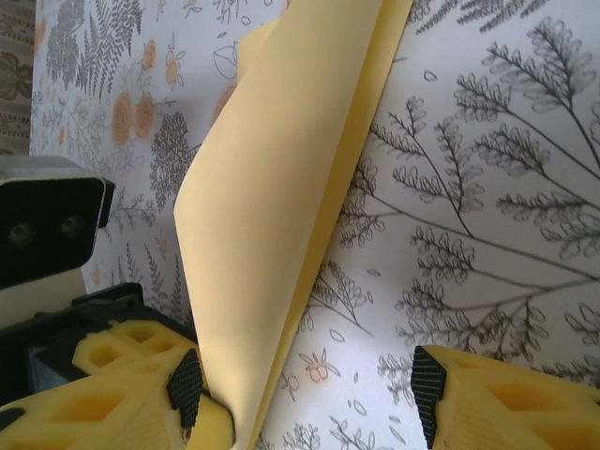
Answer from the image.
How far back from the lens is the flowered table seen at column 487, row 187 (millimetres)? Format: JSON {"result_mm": 93}
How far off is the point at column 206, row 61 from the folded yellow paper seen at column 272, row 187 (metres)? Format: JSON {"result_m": 0.116}
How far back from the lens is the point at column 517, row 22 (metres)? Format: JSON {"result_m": 0.089}
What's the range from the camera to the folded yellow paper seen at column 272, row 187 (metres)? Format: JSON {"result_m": 0.107}
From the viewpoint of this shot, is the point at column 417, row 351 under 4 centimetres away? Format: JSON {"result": false}
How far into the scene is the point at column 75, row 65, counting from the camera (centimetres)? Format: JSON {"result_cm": 35.9}
